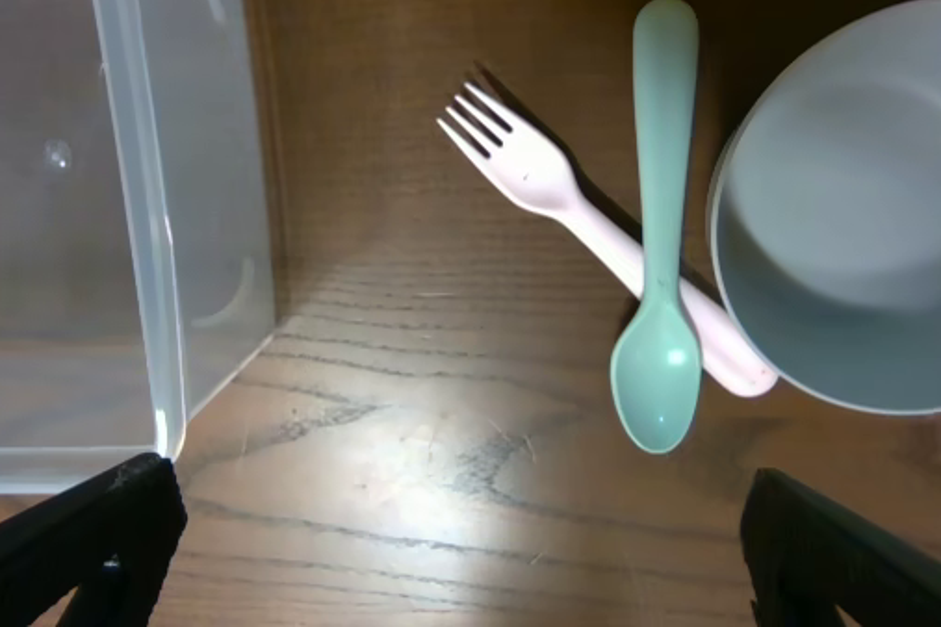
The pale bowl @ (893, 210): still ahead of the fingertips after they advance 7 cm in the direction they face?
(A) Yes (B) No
A
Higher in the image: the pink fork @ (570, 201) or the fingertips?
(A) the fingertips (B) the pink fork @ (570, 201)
B
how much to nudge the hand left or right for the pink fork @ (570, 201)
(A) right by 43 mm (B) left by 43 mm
A
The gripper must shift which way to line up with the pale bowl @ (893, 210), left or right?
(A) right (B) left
A
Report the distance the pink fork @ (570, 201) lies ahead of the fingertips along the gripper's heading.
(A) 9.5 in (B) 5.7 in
B
